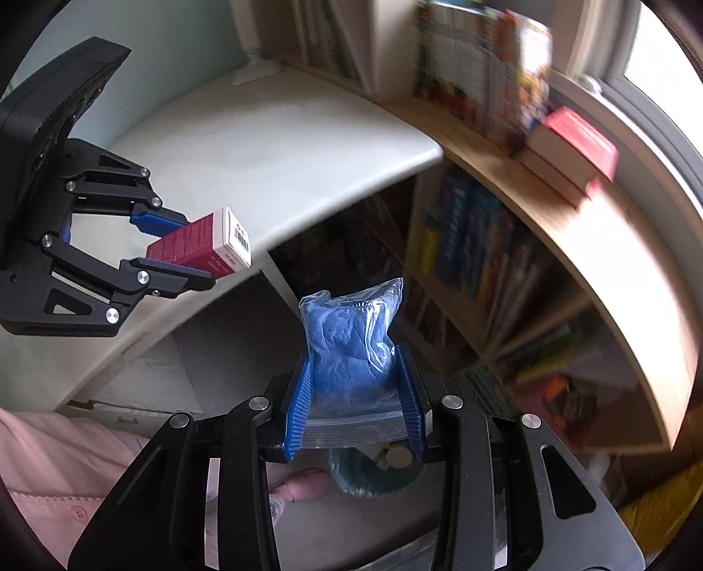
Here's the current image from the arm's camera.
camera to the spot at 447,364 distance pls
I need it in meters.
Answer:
Approximately 0.858 meters
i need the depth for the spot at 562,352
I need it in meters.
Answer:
Approximately 0.309 meters
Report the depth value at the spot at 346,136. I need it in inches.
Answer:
Approximately 11.5 inches
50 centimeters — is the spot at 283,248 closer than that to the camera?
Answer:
No
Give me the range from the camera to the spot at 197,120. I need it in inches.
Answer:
Approximately 14.6 inches
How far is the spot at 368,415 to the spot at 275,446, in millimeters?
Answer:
Approximately 49 millimeters
